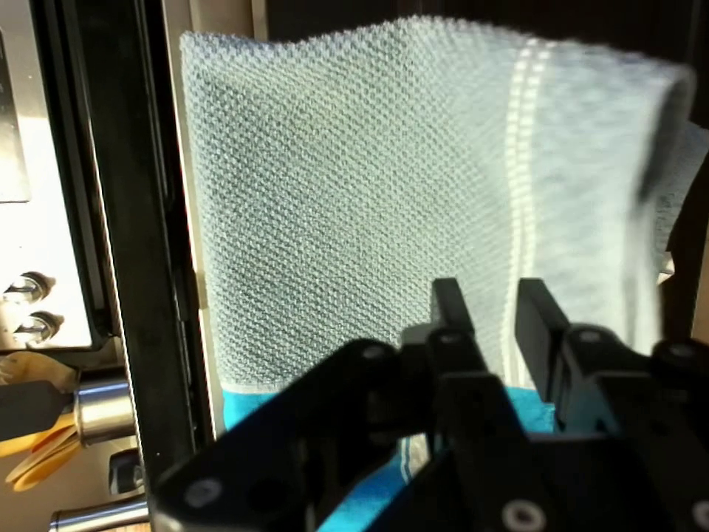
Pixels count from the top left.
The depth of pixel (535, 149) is 0.217 m.
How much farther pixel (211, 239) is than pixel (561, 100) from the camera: 0.116 m.
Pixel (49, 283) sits 0.878 m from the camera.
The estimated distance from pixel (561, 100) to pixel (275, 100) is 0.148 m.
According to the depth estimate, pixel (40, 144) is 0.822 m from the camera.
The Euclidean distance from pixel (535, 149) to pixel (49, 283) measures 0.861 m.
